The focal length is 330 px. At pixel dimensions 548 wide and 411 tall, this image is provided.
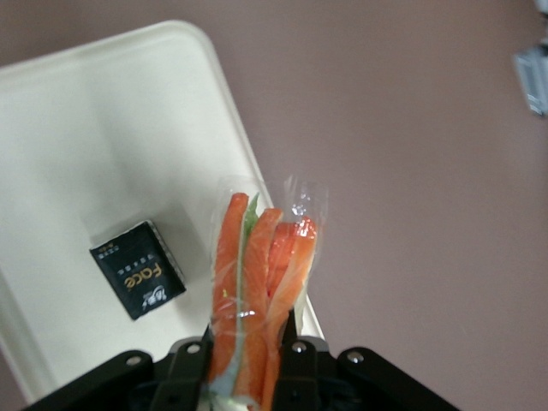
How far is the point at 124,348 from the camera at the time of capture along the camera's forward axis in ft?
1.032

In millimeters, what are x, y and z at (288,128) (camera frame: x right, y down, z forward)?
(11, -80, 339)

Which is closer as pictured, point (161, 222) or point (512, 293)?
point (161, 222)

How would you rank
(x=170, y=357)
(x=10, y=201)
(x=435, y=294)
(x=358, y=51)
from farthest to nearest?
1. (x=435, y=294)
2. (x=358, y=51)
3. (x=10, y=201)
4. (x=170, y=357)

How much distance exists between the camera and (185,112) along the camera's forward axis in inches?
12.51

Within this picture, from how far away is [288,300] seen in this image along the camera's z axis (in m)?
0.131

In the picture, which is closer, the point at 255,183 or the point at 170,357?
the point at 170,357

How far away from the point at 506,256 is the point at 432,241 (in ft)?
0.340

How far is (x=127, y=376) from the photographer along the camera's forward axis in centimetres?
9.6

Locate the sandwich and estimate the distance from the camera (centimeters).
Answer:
[257,266], 13.6 centimeters

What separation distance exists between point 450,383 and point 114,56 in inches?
19.96

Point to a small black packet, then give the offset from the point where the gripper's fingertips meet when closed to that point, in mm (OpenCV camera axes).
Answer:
(138, 270), offset (-113, 3, 133)

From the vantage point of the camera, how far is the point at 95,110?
30.3 cm

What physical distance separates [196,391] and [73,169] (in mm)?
285

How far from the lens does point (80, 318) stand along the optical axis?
0.306 metres

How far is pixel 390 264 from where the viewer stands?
366 millimetres

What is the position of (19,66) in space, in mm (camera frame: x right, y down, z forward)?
(-228, -123, 288)

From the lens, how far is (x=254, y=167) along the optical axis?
1.086 ft

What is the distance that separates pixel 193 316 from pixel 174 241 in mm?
78
